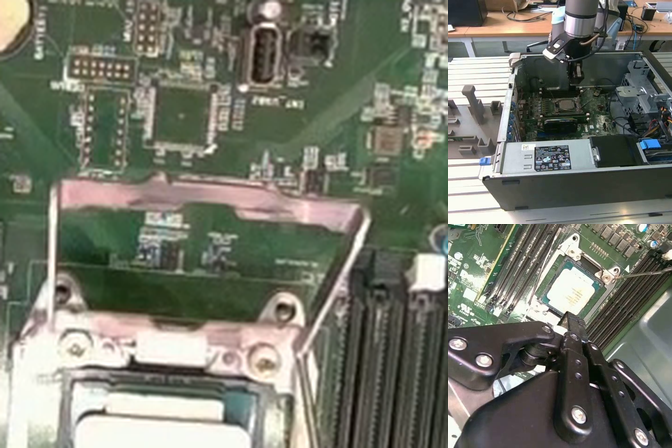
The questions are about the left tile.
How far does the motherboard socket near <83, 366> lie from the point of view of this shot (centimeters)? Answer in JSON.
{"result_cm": 22.2}
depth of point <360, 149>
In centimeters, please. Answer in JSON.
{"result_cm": 23.1}
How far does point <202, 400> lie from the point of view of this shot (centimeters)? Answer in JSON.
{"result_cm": 22.4}
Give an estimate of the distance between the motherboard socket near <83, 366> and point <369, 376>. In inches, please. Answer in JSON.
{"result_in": 2.8}
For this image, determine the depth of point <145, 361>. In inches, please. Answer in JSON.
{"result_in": 8.8}
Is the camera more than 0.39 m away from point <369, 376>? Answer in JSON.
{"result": false}
